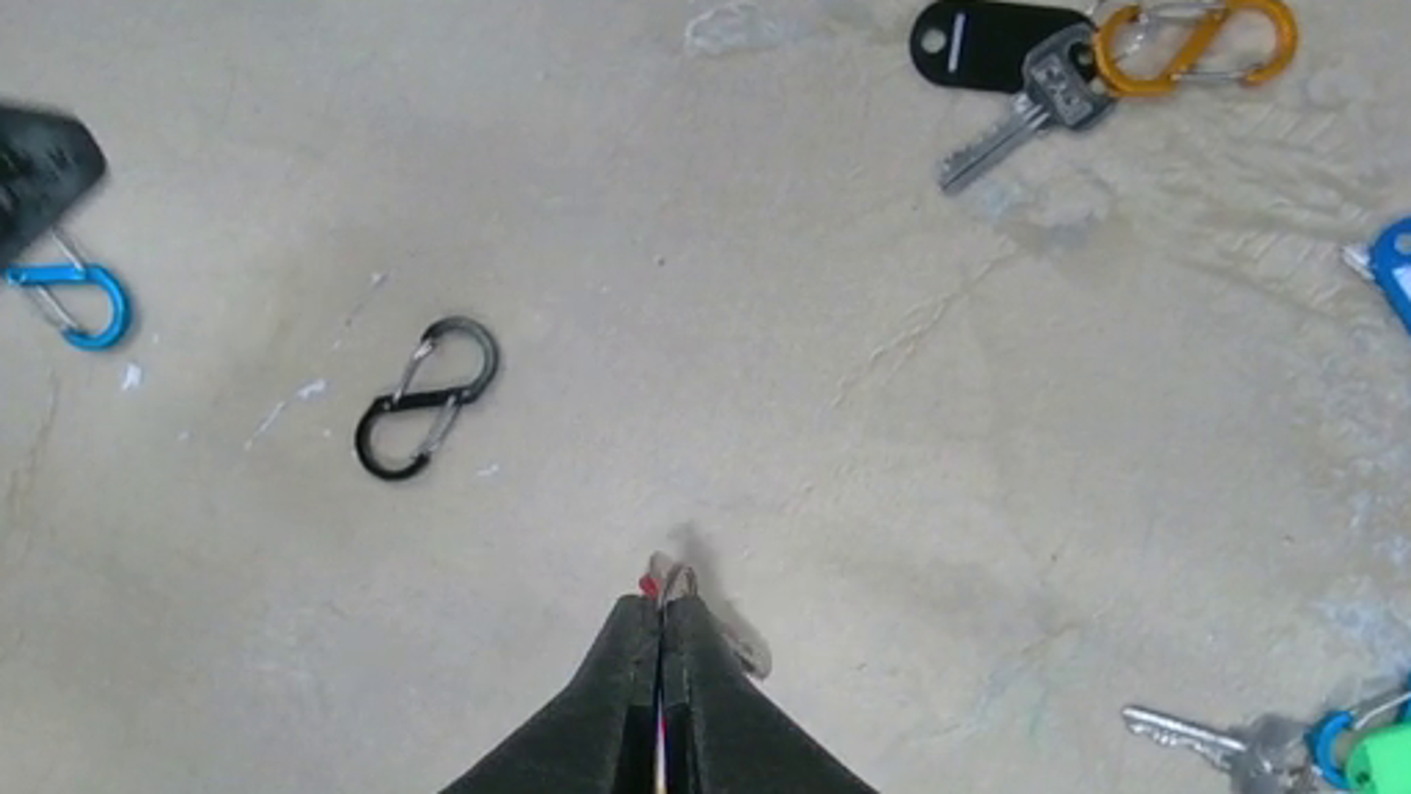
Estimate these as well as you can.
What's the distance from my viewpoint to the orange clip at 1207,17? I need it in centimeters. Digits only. 27.2
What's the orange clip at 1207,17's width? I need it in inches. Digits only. 0.7
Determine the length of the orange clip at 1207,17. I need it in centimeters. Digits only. 5.3
